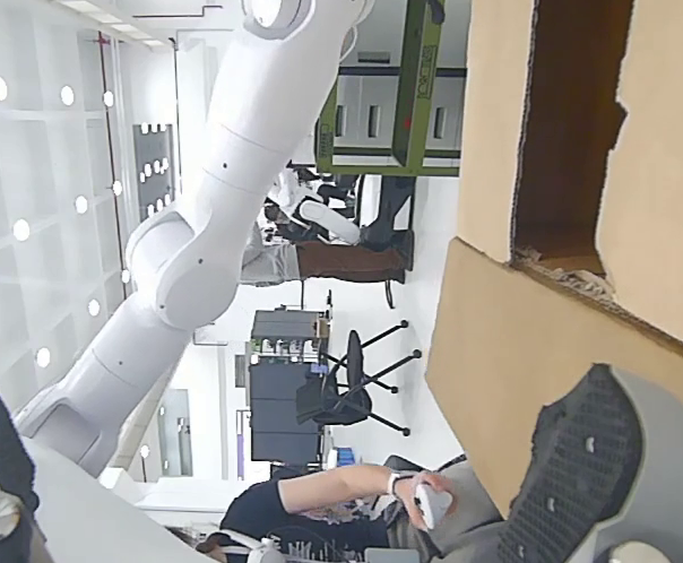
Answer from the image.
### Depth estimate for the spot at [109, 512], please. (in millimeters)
The spot at [109, 512] sits about 450 millimeters away.

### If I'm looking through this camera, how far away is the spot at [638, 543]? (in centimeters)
The depth is 7.1 centimeters.

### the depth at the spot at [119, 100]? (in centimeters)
Looks like 701.8 centimeters.

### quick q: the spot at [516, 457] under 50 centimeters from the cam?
yes

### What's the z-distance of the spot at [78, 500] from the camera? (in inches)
Close to 17.2 inches.

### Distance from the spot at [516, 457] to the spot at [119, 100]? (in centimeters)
Roughly 776.5 centimeters in a straight line.

